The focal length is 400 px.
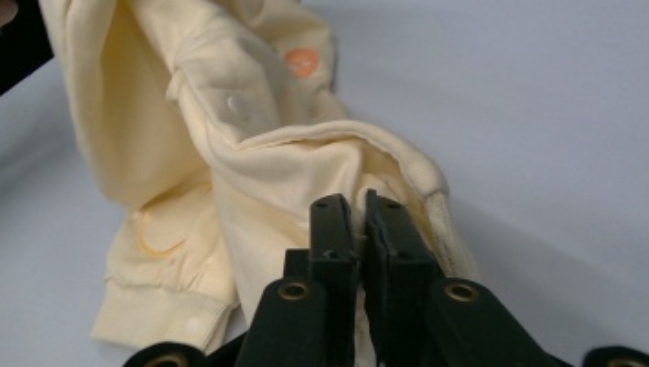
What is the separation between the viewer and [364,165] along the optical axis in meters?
0.127

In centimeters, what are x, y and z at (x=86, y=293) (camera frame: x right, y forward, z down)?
(-15.0, 24.4, 6.9)

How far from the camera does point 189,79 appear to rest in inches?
6.29

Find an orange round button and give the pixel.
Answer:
[298,62]

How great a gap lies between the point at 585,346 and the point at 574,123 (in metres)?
0.110

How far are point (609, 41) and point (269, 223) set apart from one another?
0.714ft

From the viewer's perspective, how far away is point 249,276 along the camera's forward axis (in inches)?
5.86

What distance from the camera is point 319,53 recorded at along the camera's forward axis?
0.947 ft

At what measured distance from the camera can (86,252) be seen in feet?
0.870

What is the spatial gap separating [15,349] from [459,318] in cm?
28.7

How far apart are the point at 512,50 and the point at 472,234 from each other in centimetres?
13.0

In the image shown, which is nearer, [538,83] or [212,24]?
[212,24]

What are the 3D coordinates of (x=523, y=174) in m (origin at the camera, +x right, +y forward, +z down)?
(0.096, 0.195, -0.004)

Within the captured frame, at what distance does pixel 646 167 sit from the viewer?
178 millimetres

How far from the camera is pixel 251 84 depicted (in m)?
0.165

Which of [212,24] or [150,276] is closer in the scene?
[212,24]

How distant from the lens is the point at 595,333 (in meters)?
0.147

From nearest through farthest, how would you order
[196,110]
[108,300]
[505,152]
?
[196,110]
[505,152]
[108,300]
